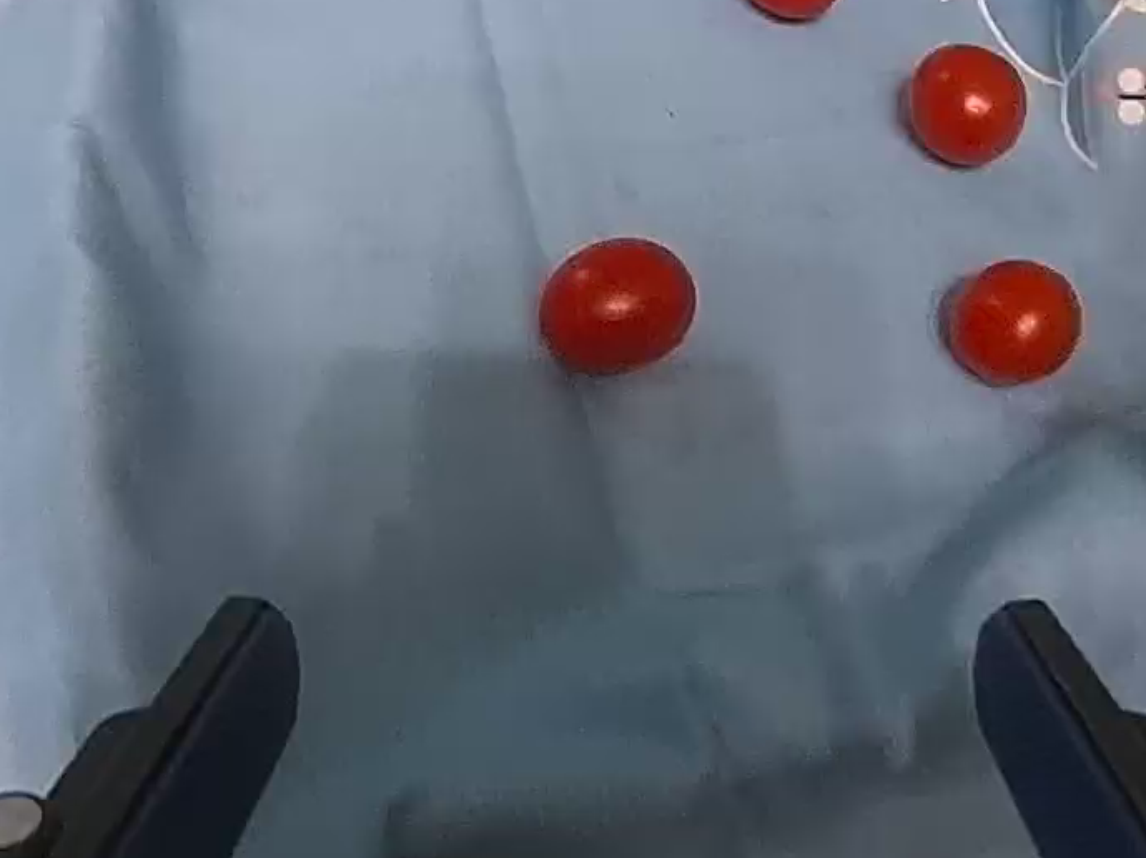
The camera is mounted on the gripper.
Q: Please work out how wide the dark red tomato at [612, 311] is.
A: 30 mm
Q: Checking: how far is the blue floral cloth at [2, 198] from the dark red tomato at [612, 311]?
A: 130 mm
